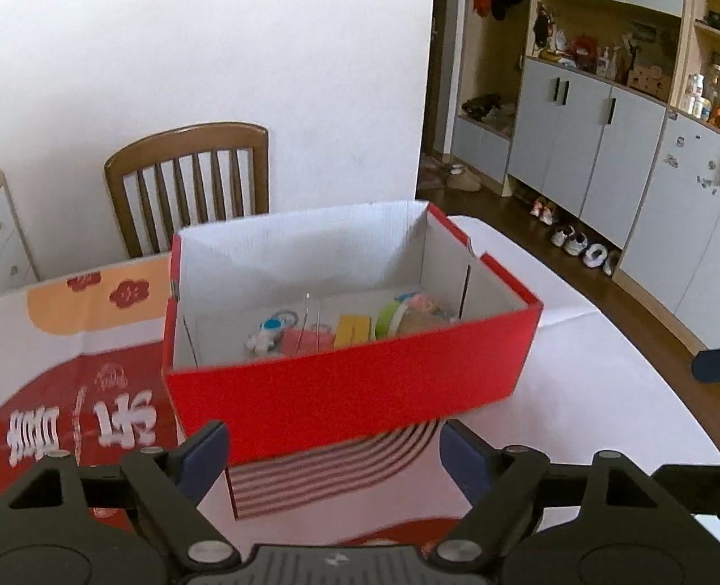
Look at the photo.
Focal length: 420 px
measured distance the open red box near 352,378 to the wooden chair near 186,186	104 cm
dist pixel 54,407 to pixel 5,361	13 cm
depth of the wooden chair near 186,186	112 cm
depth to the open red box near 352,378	28 cm
